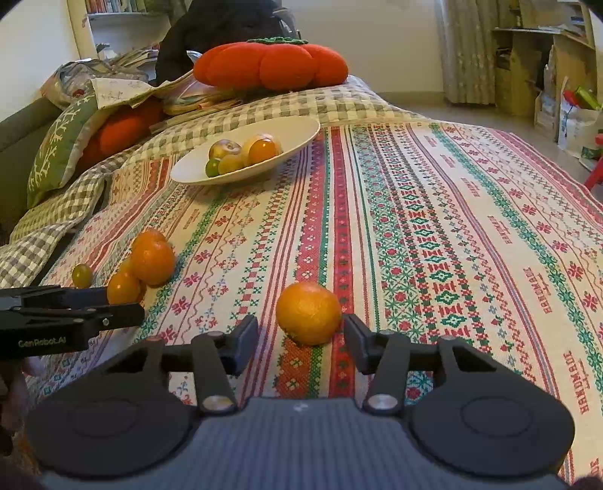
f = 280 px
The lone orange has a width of 3.4 cm.
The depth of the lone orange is 13.3 cm.
